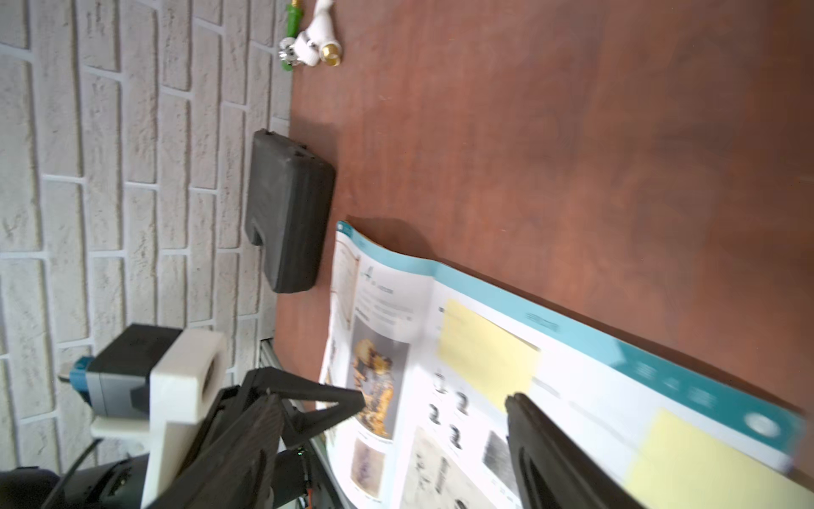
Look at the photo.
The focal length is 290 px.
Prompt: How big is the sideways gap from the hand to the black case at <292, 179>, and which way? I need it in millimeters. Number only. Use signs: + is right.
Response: -137

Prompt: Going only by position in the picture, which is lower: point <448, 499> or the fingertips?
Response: point <448, 499>

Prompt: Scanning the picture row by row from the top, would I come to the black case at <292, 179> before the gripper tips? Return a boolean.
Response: true

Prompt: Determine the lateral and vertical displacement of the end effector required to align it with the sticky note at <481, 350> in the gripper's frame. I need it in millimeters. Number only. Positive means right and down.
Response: (62, 68)

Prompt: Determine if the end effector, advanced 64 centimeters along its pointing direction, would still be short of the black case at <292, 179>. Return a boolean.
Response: false

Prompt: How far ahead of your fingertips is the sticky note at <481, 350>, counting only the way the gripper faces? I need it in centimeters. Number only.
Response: 9.7

